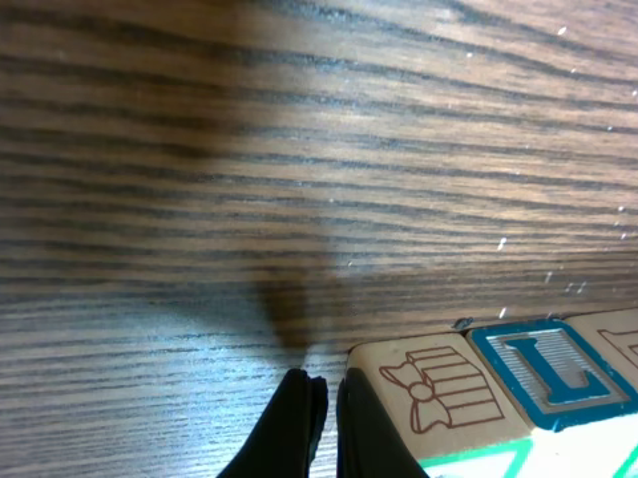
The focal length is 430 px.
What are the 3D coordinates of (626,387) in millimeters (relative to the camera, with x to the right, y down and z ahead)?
(70, 34, 97)

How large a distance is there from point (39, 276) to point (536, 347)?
0.358 ft

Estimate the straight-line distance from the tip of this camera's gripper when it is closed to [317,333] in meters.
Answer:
0.013

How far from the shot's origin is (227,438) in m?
0.111

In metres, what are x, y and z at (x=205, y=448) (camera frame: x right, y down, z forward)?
(-0.029, 0.054, 0.111)

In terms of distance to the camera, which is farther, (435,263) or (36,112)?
(435,263)

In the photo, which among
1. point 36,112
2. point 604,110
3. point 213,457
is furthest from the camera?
point 213,457

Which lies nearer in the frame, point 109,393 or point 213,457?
point 109,393

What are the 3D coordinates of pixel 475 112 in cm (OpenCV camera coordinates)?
(2.8, -2.3, 7.8)

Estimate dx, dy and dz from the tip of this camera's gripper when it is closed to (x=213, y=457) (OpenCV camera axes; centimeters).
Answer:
(-2.7, 2.4, 1.8)

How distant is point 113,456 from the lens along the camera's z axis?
4.10 inches

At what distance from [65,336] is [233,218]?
41 millimetres

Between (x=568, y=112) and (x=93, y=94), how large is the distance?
83 millimetres

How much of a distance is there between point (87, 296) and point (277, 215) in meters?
0.038

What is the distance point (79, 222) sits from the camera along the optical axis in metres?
0.072

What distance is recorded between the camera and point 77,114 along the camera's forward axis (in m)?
0.063

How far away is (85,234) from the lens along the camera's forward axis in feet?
0.239

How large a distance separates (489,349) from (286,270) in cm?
5.4

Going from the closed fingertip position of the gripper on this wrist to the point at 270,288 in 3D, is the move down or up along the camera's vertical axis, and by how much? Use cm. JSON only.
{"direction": "up", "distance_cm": 2.4}

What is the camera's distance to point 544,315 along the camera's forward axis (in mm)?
115

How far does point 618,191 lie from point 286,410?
3.42 inches

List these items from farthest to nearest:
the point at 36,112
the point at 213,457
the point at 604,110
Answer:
the point at 213,457, the point at 604,110, the point at 36,112

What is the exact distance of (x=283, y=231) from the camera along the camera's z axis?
0.269 ft

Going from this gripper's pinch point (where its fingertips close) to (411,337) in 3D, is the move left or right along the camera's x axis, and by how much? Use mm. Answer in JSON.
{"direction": "right", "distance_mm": 24}

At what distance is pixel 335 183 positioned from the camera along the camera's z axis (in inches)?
3.11

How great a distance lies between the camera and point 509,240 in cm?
9.7

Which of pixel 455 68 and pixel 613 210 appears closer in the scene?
pixel 455 68
